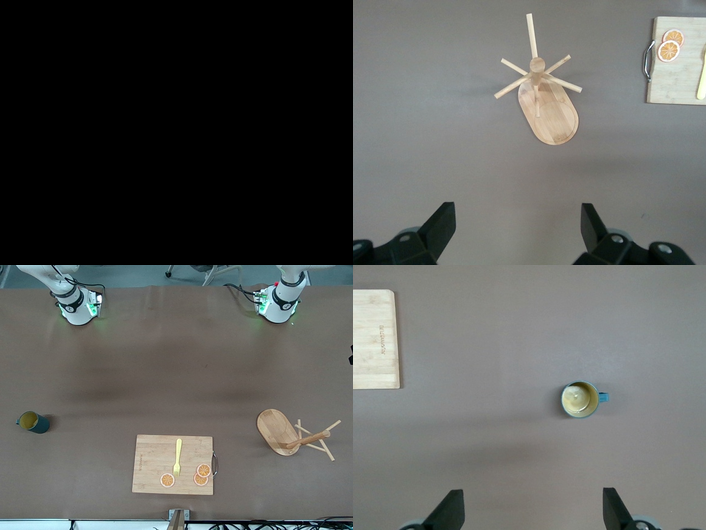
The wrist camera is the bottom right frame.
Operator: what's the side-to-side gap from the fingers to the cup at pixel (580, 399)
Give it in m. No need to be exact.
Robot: 0.09 meters to the right
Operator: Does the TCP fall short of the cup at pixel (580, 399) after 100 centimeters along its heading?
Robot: no
